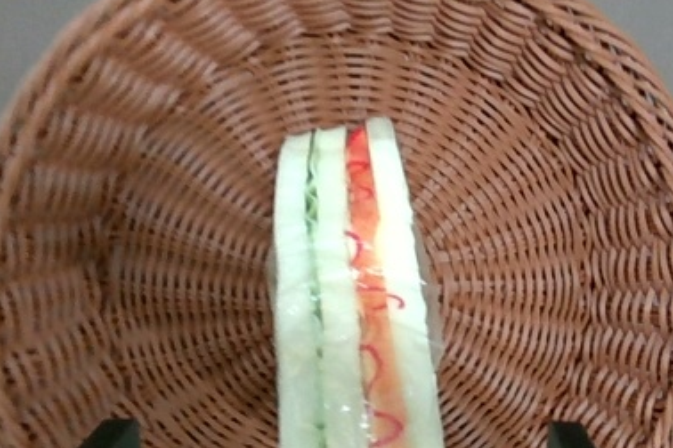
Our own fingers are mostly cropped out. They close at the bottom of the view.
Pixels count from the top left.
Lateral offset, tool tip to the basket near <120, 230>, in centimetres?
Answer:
10.8 cm to the left to line up with the basket near <120, 230>.
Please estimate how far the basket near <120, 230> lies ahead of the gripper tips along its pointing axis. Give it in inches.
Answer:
5.5 in more.
